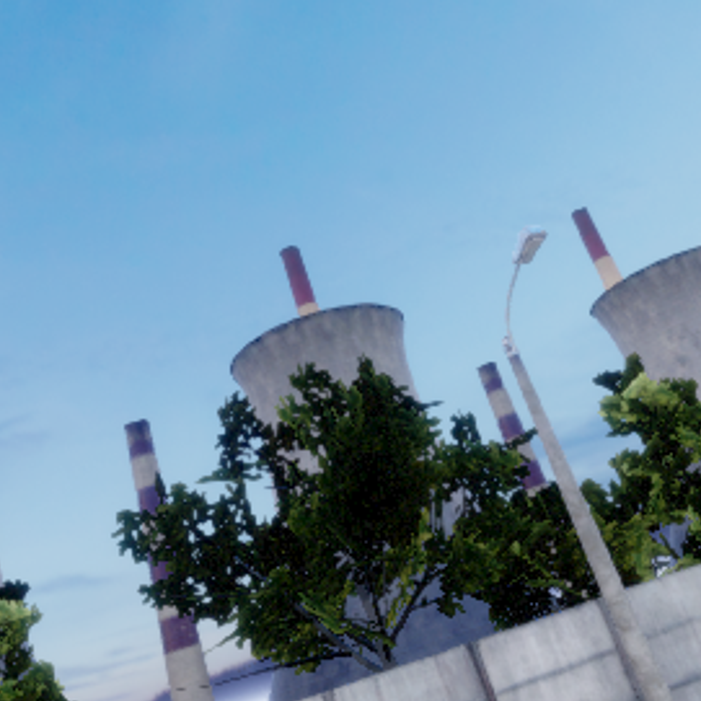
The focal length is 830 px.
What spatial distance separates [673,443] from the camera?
21.3 m

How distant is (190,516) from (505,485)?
732 cm

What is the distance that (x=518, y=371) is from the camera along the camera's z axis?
56.3 feet

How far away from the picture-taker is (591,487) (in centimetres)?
2422

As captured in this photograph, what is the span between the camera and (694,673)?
16.9 metres

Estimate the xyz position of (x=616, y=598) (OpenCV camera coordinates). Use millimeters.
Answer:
(4796, 4433, 15577)

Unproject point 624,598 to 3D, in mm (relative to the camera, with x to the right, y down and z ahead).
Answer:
(4937, 4432, 15580)

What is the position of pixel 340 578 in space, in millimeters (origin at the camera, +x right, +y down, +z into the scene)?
(-251, 4811, 18249)

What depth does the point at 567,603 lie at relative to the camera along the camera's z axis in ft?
72.9

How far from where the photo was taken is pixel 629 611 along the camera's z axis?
1550 centimetres

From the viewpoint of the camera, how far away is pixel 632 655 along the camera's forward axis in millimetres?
15343

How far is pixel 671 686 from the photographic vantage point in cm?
1671

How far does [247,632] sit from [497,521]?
20.0 feet

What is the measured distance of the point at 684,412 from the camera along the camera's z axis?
21.4m

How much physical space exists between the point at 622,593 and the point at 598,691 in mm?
2090

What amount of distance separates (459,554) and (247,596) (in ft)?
16.6
